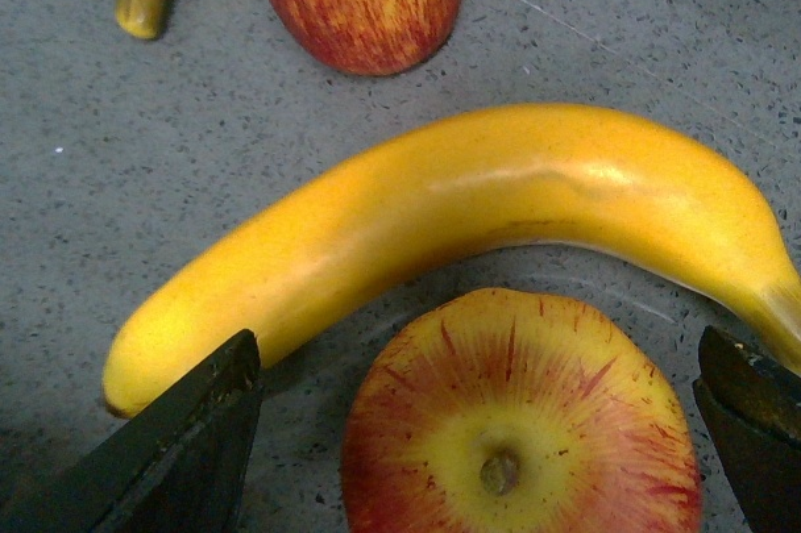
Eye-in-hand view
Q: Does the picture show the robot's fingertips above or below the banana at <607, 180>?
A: Below
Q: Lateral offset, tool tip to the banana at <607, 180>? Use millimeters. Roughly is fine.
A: 38 mm right
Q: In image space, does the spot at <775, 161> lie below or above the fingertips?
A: Above
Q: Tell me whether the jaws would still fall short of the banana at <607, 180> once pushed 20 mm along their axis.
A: Yes
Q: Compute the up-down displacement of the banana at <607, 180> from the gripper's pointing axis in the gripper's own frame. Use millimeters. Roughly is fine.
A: 13 mm up
